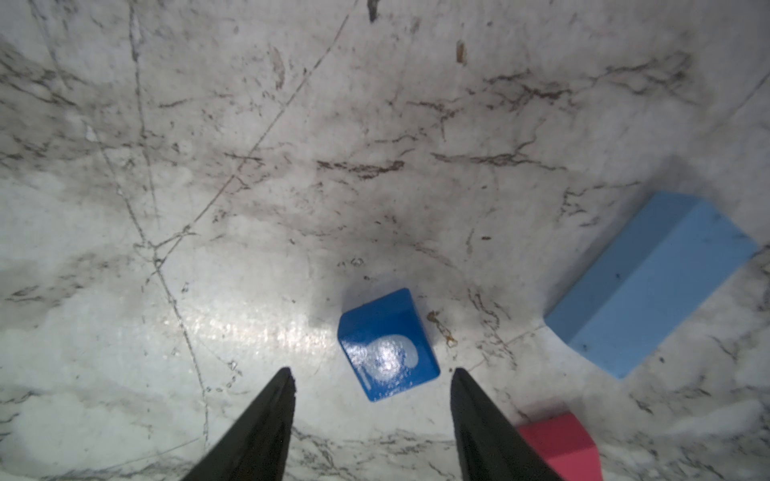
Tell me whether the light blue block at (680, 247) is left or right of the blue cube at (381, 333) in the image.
right
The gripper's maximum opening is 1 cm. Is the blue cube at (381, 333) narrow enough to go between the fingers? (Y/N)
N
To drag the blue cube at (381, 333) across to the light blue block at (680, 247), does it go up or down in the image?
up
